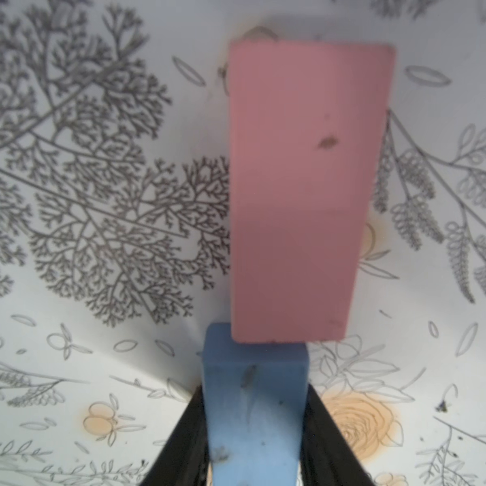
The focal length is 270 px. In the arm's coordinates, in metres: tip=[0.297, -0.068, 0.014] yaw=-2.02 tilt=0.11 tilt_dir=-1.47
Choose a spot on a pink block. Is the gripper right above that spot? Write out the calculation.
Pink block: pixel (303, 189)
Spot straight below the gripper: (250, 395)
Error right in the picture: about 0.010 m
Error up in the picture: about 0.071 m
Picture right, in the arm's axes = (cos(yaw), sin(yaw)) = (cos(-2.02), sin(-2.02)) = (-0.434, -0.901)
Picture up, in the arm's axes = (-sin(yaw), cos(yaw)) = (0.901, -0.434)
Move = error right * picture right + error up * picture up = 0.010 * (-0.434, -0.901) + 0.071 * (0.901, -0.434) = (0.060, -0.040) m
New position = tip + move = (0.297, -0.068) + (0.060, -0.040) = (0.357, -0.108) m
Distance to move = sqrt(0.060^2 + (-0.040)^2) = 0.072 m
Lined up (within 0.02 m)? 0.072 >= 0.02, so no
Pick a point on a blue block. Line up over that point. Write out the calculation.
Blue block: pixel (253, 421)
Spot straight below the gripper: (250, 395)
Error right in the picture: about 0.000 m
Error up in the picture: about 0.010 m (as if seen from straight overhead; perspective puts the point's pixel below the landing spot)
Picture right, in the arm's axes = (cos(yaw), sin(yaw)) = (cos(-2.02), sin(-2.02)) = (-0.434, -0.901)
Picture up, in the arm's axes = (-sin(yaw), cos(yaw)) = (0.901, -0.434)
Move = error right * picture right + error up * picture up = 0.000 * (-0.434, -0.901) + 0.010 * (0.901, -0.434) = (0.009, -0.004) m
New position = tip + move = (0.297, -0.068) + (0.009, -0.004) = (0.306, -0.072) m
Distance to move = sqrt(0.009^2 + (-0.004)^2) = 0.010 m
Lined up before moving (within 0.02 m)? 0.010 < 0.02, so yes
